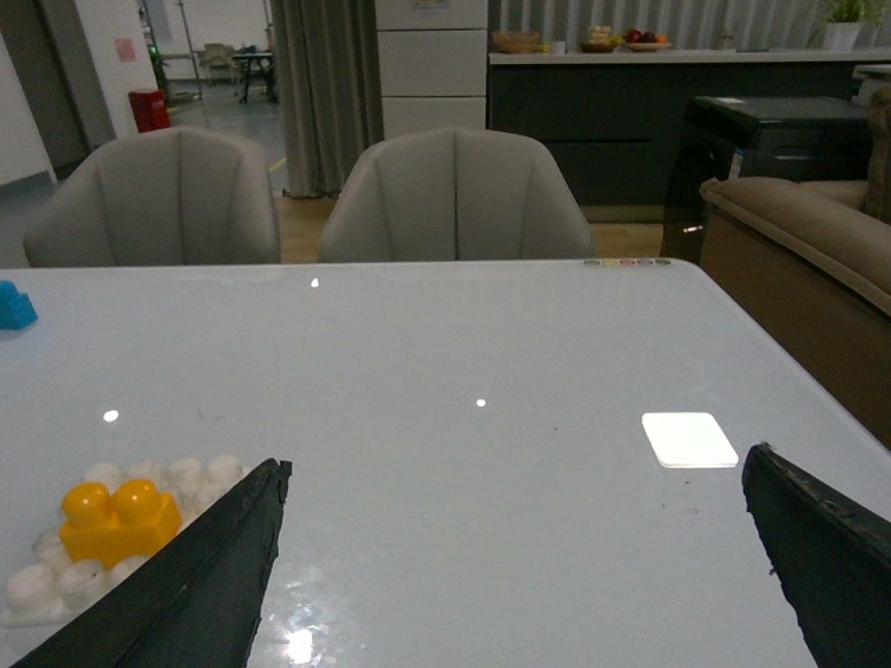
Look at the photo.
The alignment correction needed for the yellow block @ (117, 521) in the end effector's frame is 22.7 cm to the left and 21.7 cm down.
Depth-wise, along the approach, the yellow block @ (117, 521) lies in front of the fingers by 18.0 cm.
